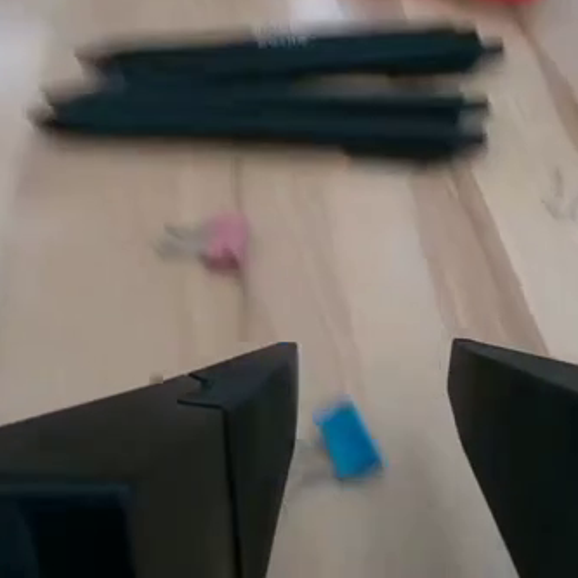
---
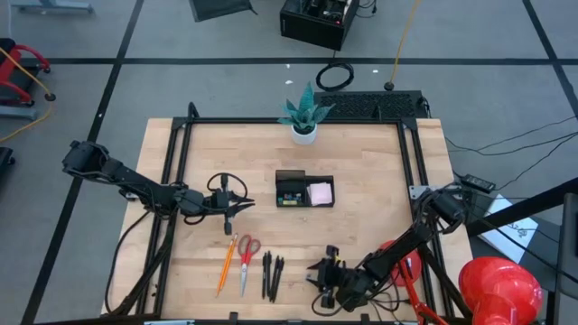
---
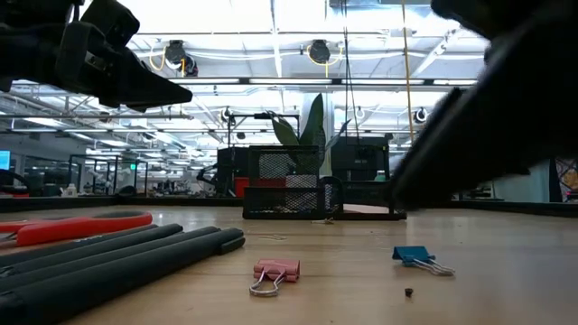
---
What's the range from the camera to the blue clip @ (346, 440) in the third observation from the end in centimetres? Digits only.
12.6
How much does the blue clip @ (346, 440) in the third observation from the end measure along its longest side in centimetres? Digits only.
1.7
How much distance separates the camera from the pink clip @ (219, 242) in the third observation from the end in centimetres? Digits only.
15.7
